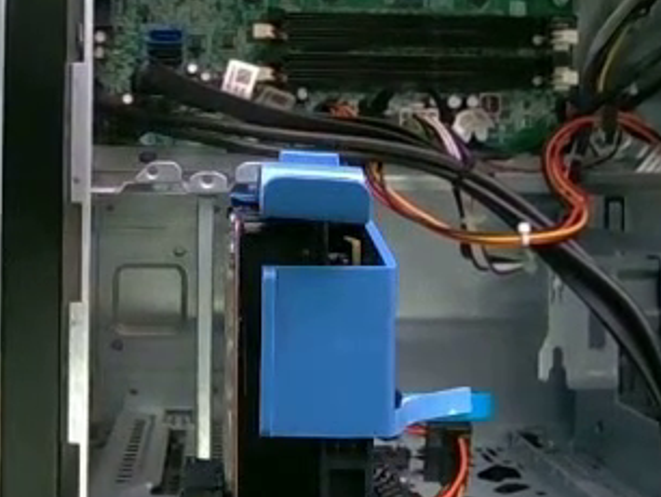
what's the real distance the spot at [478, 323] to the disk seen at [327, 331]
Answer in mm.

344 millimetres

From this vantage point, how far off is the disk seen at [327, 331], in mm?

126 millimetres

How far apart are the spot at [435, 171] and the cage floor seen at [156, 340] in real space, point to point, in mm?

167 millimetres

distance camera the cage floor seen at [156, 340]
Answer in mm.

434 millimetres

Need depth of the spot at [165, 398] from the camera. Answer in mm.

435 millimetres

